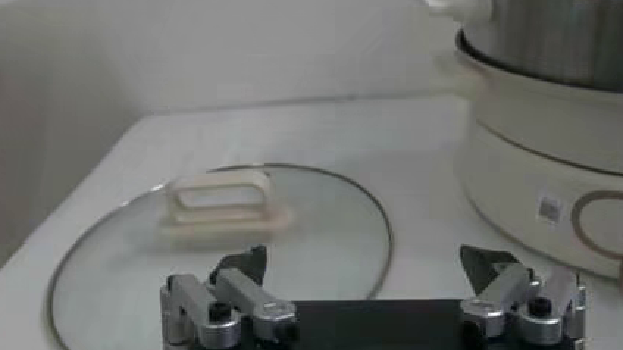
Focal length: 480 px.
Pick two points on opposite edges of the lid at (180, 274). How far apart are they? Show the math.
Physical size ≈ 28.5 cm
Endpoints: (50, 326), (373, 198)
Size in the image = √((373 - 50)² + (326 - 198)²) = 347 px
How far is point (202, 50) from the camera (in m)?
0.70
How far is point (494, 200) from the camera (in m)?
0.40
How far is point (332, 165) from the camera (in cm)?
54.8
